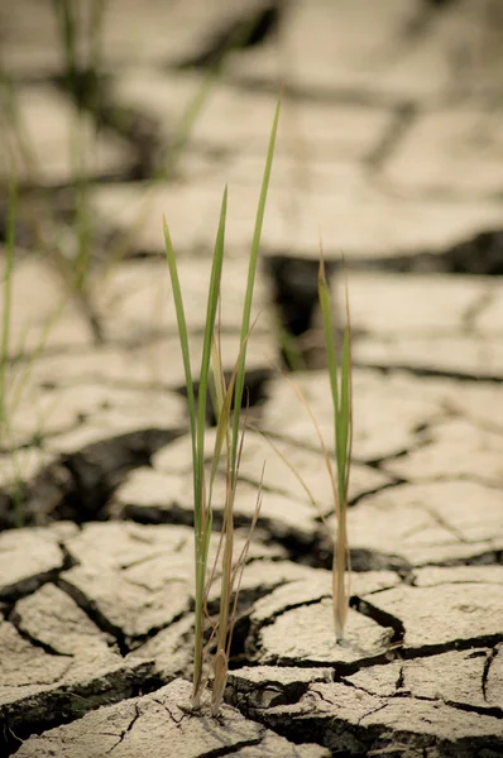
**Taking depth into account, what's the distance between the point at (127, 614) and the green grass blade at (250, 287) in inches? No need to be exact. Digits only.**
6

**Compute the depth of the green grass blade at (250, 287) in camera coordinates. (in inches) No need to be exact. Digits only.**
17

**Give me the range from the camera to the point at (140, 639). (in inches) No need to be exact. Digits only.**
21

